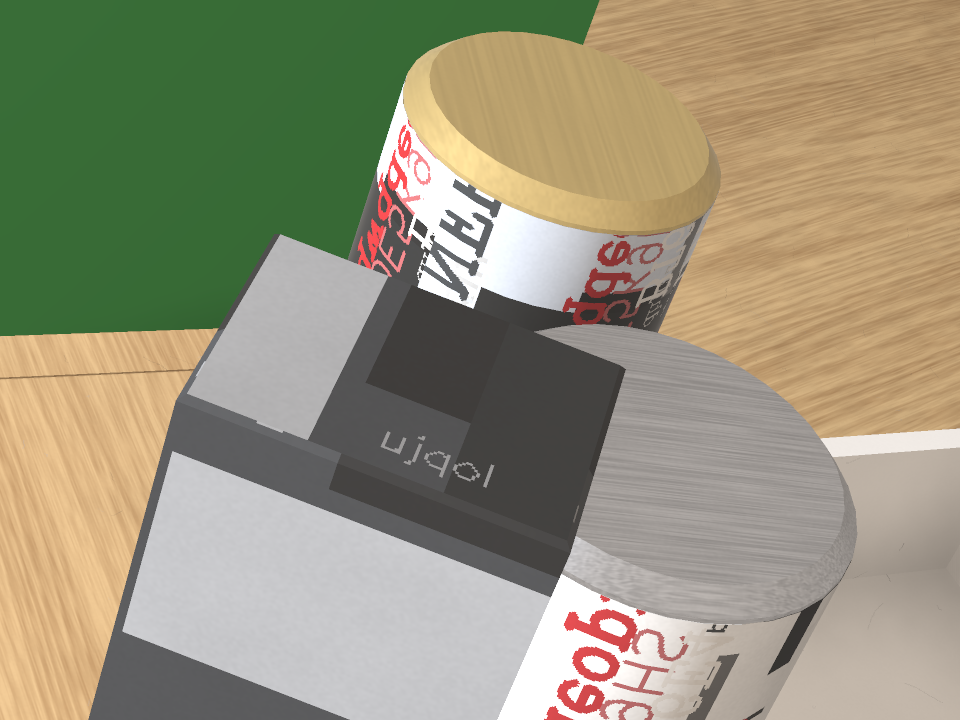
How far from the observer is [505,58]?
1.456ft

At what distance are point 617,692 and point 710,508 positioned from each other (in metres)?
0.035

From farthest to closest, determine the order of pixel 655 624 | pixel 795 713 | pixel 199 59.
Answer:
pixel 199 59 → pixel 795 713 → pixel 655 624

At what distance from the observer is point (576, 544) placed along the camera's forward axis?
35.4 centimetres

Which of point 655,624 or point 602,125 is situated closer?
point 655,624

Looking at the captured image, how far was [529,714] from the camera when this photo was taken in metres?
0.370

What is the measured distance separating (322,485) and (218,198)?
698 mm

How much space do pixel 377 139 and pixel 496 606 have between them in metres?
0.742

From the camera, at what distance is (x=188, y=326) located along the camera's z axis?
964 millimetres

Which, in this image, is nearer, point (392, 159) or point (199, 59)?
point (392, 159)

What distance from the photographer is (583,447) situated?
0.803ft

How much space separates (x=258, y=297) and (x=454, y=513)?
0.119 ft

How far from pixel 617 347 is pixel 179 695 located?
6.29 inches

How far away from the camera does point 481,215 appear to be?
1.359 feet

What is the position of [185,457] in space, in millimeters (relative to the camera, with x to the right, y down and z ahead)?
(-32, 10, 236)

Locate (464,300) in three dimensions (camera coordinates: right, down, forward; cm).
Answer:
(-0.3, -1.1, 42.5)

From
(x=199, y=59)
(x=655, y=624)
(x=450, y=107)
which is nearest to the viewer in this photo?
(x=655, y=624)

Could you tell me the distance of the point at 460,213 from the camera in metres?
0.417

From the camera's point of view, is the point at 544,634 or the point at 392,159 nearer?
the point at 544,634

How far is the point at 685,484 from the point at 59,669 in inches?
5.82

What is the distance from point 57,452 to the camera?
1.631ft

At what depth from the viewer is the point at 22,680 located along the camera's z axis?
0.443m

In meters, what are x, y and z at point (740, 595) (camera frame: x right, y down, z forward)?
(0.042, 0.038, 0.356)
